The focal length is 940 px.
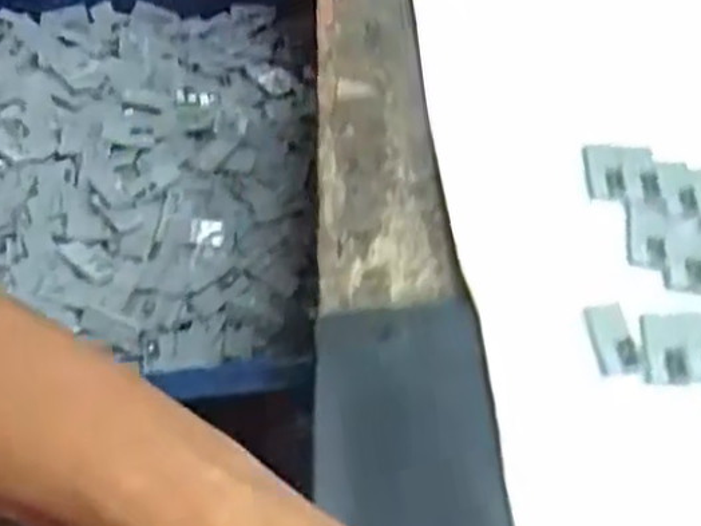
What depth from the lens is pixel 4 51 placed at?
0.570m

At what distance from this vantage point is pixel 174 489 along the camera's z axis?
0.233 m

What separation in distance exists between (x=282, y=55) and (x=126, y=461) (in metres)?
0.362

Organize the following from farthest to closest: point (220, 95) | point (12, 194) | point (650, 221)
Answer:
1. point (220, 95)
2. point (12, 194)
3. point (650, 221)

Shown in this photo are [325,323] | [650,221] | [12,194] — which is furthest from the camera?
[12,194]

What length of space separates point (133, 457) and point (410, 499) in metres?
0.116

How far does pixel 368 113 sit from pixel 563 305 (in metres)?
0.110

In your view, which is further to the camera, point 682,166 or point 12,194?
point 12,194

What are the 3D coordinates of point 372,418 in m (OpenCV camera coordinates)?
(0.007, 0.051, 0.317)

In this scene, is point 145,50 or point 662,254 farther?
point 145,50

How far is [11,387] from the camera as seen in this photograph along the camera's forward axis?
9.95 inches

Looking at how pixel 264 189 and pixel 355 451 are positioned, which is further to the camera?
pixel 264 189

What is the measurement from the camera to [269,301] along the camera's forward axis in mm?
465

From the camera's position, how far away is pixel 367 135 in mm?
364

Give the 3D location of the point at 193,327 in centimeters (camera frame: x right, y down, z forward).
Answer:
(-7.6, 3.1, 45.9)

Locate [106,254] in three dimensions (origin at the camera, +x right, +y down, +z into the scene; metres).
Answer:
(-0.121, -0.004, 0.468)

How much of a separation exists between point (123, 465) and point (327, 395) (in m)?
0.090

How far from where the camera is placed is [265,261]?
18.54 inches

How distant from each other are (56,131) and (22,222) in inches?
2.40

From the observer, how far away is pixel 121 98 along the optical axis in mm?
536

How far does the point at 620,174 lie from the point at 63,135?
0.302m

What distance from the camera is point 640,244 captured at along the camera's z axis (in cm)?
33.8

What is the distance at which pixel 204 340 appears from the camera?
46.1cm
